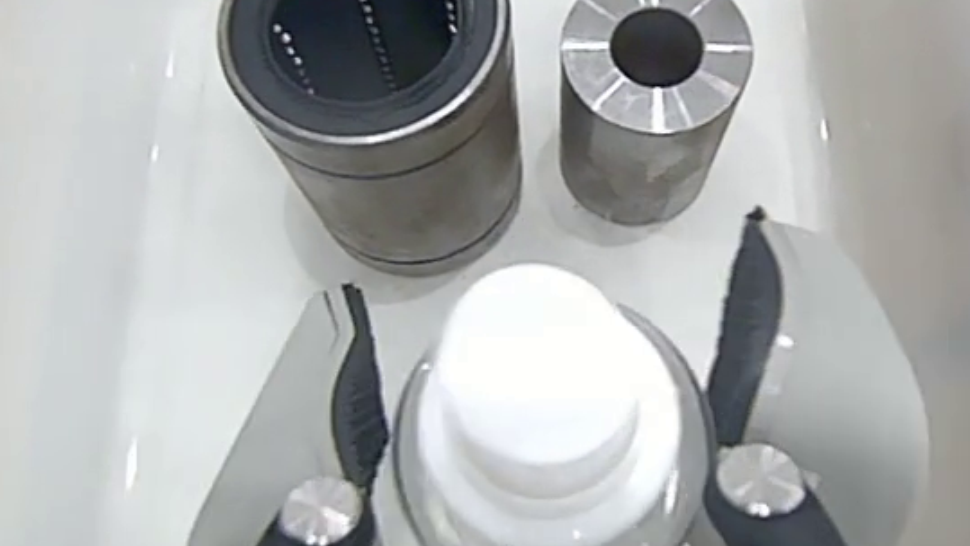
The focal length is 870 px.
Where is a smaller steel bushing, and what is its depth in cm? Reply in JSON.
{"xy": [643, 112], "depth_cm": 16.5}
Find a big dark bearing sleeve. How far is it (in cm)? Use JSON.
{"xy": [377, 112], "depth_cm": 14.5}
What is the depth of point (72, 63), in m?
0.203
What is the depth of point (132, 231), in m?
0.211
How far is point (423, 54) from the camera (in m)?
0.181
